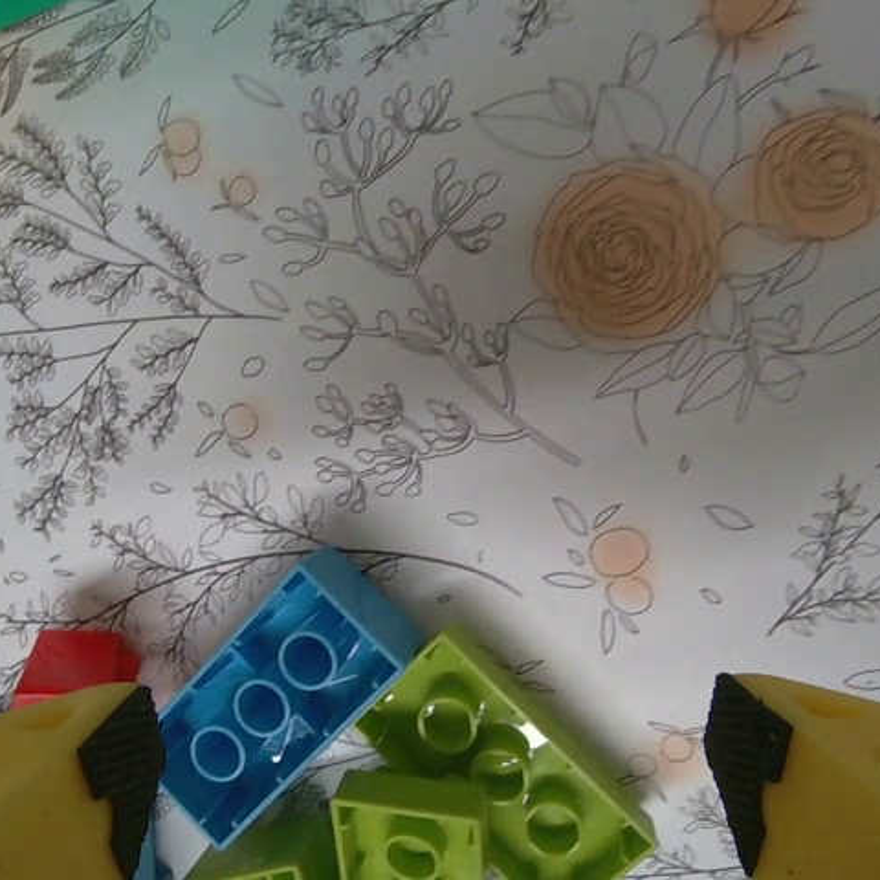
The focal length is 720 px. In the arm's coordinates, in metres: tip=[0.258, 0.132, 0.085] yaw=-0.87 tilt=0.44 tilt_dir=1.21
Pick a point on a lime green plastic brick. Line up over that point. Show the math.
Lime green plastic brick: pixel (402, 825)
Where the gripper would land: (502, 577)
Error right in the image ≈ -0.019 m
Error up in the image ≈ -0.048 m
Image right, in the arm's axes = (cos(yaw), sin(yaw)) = (cos(-0.87), sin(-0.87)) = (0.645, -0.764)
Image up, in the arm's axes = (-sin(yaw), cos(yaw)) = (0.764, 0.645)
Move = error right × image right + error up × image up = -0.019 × (0.645, -0.764) + (-0.048) × (0.764, 0.645) = (-0.049, -0.016) m
New position = tip + move = (0.258, 0.132) + (-0.049, -0.016) = (0.209, 0.116) m
Distance to move = √((-0.049)² + (-0.016)²) = 0.052 m
Lined up before the move (within 0.02 m)? 0.052 ≥ 0.02, so no
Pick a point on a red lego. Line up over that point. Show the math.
Red lego: pixel (66, 660)
Where the gripper would land: (502, 577)
Error right in the image ≈ -0.101 m
Error up in the image ≈ -0.019 m
Image right, in the arm's axes = (cos(yaw), sin(yaw)) = (cos(-0.87), sin(-0.87)) = (0.645, -0.764)
Image up, in the arm's axes = (-sin(yaw), cos(yaw)) = (0.764, 0.645)
Move = error right × image right + error up × image up = -0.101 × (0.645, -0.764) + (-0.019) × (0.764, 0.645) = (-0.080, 0.065) m
New position = tip + move = (0.258, 0.132) + (-0.080, 0.065) = (0.178, 0.197) m
Distance to move = √((-0.080)² + 0.065²) = 0.103 m
Lined up before the move (within 0.02 m)? 0.103 ≥ 0.02, so no
